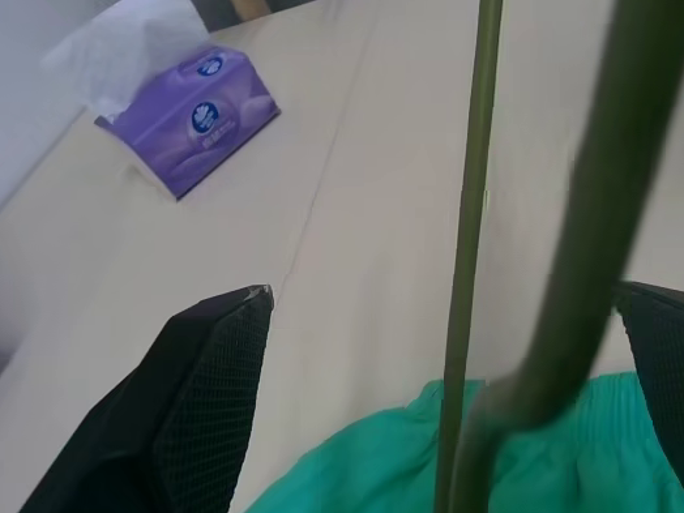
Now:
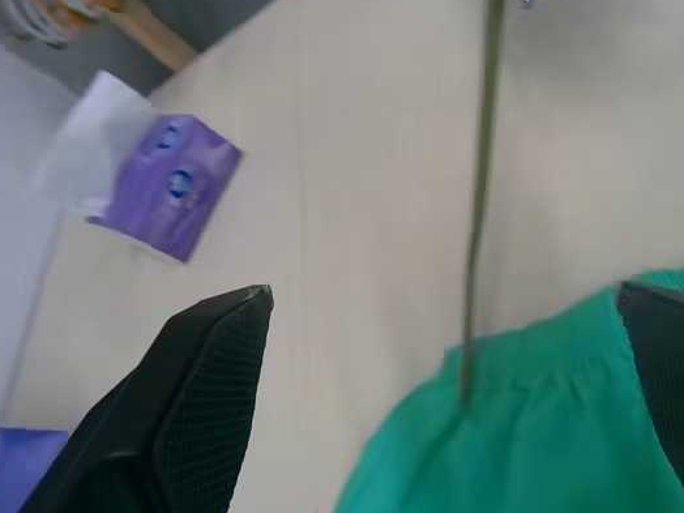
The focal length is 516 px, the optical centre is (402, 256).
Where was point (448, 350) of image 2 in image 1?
[429, 385]
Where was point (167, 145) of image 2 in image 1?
[207, 73]
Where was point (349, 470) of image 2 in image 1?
[270, 481]
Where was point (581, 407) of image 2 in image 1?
[577, 502]
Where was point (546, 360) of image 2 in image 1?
[548, 432]
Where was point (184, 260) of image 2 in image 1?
[179, 197]
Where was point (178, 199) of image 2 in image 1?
[196, 132]
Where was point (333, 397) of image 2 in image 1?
[282, 392]
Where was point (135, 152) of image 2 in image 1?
[172, 69]
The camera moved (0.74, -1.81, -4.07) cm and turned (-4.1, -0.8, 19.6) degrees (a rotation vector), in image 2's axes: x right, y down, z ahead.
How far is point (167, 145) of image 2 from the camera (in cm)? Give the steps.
Same point in image 1: (207, 73)
Lens distortion: small
Without the rotation = (207, 73) rotated by (4.1, 0.8, -19.6) degrees = (153, 109)
Shift in y = 109 - 145 = -36 px
Pixels from centre = 109 - 256 = -147 px
Depth = (focal length * move down - pixels from centre * move ahead) / shift = (516 * (-1.81) - (-147) * (-4.07)) / (-36) = (-933.96 - 598.29) / (-36) = -1532.25 / (-36) = 42.6 cm
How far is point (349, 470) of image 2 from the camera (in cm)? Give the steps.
Same point in image 1: (270, 481)
Lens distortion: small
Without the rotation = (270, 481) rotated by (4.1, 0.8, -19.6) degrees = (356, 467)
Shift in x = 356 - 349 = 7 px, too small to triangulate
Depth by eye ~ 27.9 cm
